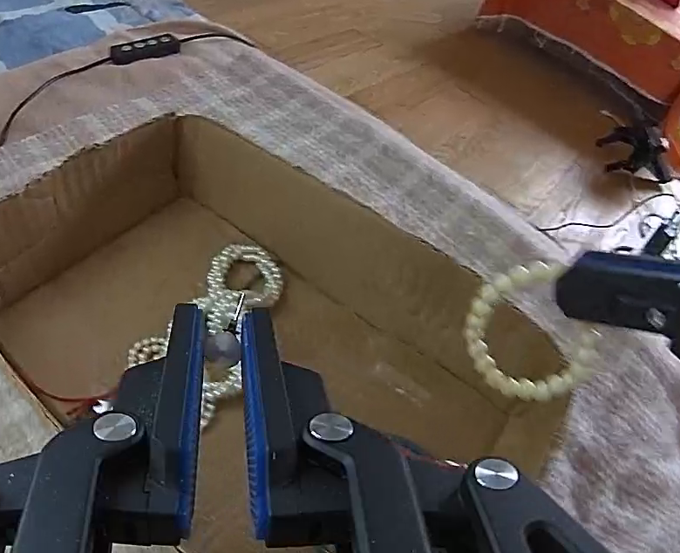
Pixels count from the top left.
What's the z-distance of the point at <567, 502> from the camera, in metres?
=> 0.256 metres
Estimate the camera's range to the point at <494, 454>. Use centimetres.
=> 25.6 centimetres
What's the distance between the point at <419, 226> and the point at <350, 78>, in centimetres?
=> 88.7 centimetres
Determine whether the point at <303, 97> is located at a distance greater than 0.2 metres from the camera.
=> yes
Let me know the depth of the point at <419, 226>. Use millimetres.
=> 358 millimetres
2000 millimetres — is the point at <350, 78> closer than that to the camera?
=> yes
